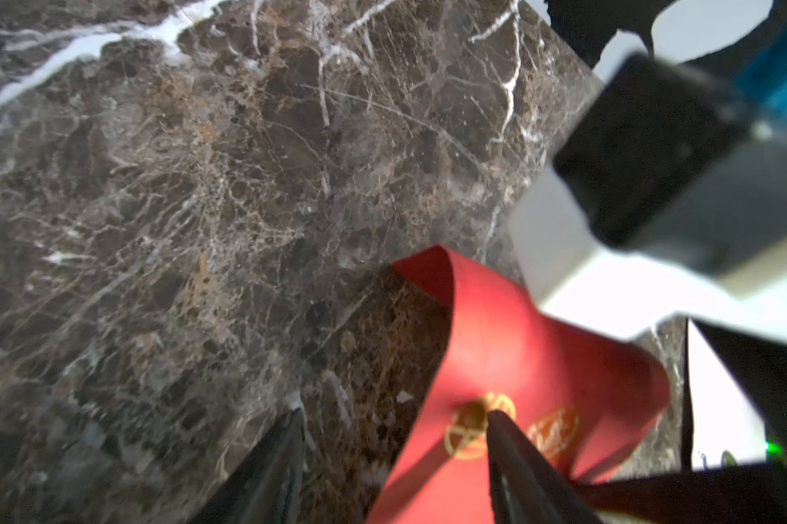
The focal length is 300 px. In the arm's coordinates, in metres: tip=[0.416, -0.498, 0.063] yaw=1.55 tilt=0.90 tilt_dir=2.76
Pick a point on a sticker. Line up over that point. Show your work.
Sticker: at (468, 424)
Where the gripper would land: (350, 409)
Error right in the image ≈ 0.024 m
Error up in the image ≈ -0.001 m
Image right, in the arm's axes = (cos(yaw), sin(yaw)) = (cos(1.55), sin(1.55)) = (0.021, 1.000)
Image up, in the arm's axes = (-sin(yaw), cos(yaw)) = (-1.000, 0.021)
Move = error right * image right + error up * image up = 0.024 * (0.021, 1.000) + (-0.001) * (-1.000, 0.021) = (0.002, 0.024) m
Target = tip + move = (0.416, -0.498) + (0.002, 0.024) = (0.418, -0.474) m
Length of the move = sqrt(0.002^2 + 0.024^2) = 0.024 m
Lined up before the move (within 0.02 m)? 0.024 >= 0.02, so no
